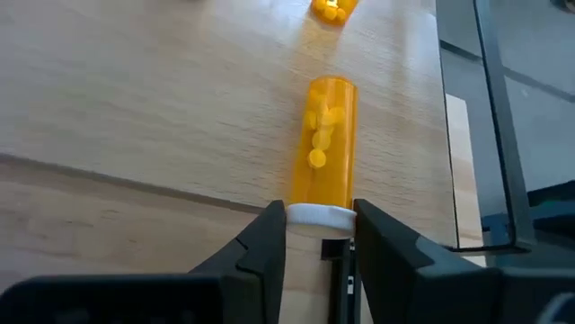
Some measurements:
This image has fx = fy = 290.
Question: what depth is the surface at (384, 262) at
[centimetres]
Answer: Around 7.3 centimetres

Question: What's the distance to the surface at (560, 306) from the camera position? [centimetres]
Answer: Around 3.7 centimetres

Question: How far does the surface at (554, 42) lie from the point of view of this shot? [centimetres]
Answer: Around 240.0 centimetres

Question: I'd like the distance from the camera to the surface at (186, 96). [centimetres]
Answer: Around 11.8 centimetres

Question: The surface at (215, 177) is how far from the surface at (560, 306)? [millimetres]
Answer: Around 99 millimetres

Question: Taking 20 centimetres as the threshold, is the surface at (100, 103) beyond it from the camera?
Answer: No

